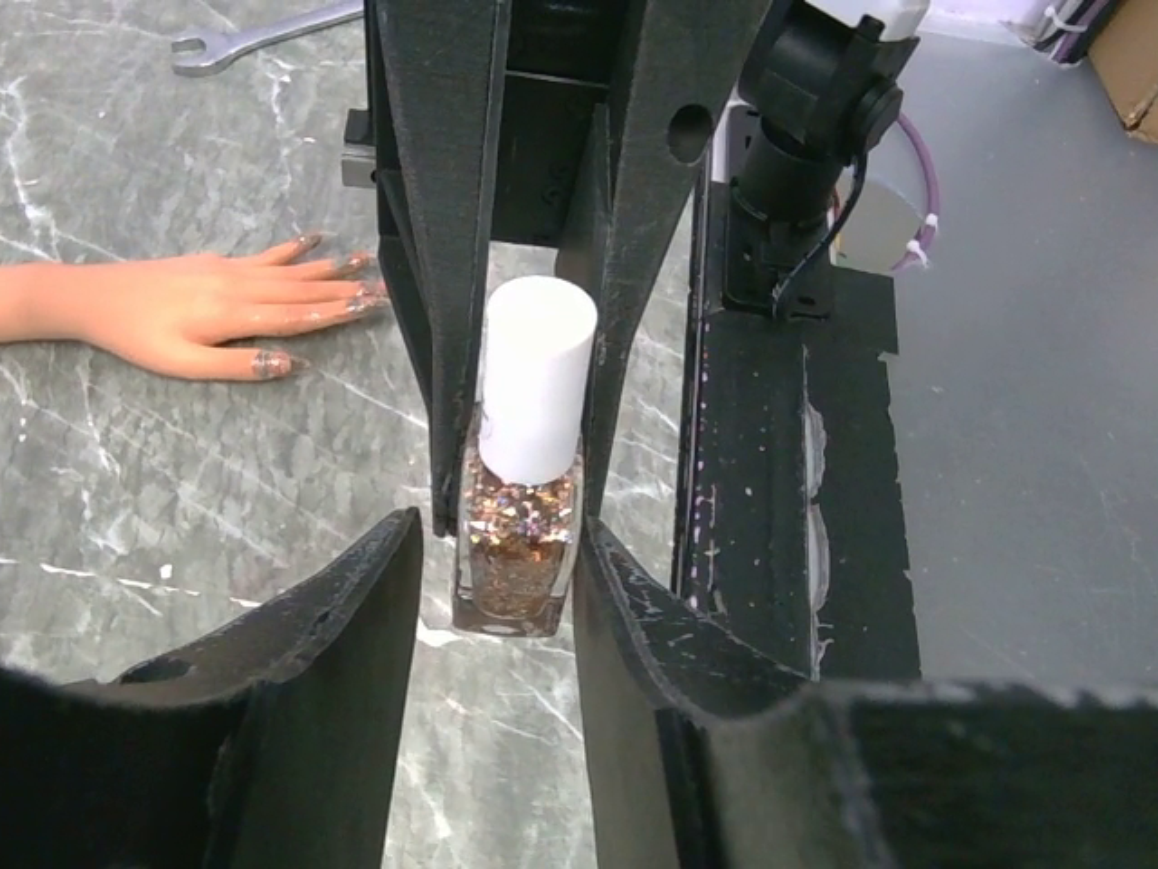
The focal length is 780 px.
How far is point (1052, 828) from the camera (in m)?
0.031
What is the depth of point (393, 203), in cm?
16.7
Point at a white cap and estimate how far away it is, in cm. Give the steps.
Pixel: (543, 315)
Endpoints: (481, 377), (584, 383)
Span in pixels = √((584 − 481)² + (383 − 377)²) = 103 px
Real span ≈ 1.5 cm
Depth = focal length × real span / span in pixels = 780 × 1.5 / 103 = 11.4 cm
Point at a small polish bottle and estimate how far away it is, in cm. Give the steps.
Pixel: (522, 469)
Endpoints: (466, 452), (582, 461)
Span in pixels = √((582 − 466)² + (461 − 452)²) = 116 px
Real span ≈ 1.9 cm
Depth = focal length × real span / span in pixels = 780 × 1.9 / 116 = 12.8 cm
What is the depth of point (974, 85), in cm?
63.6
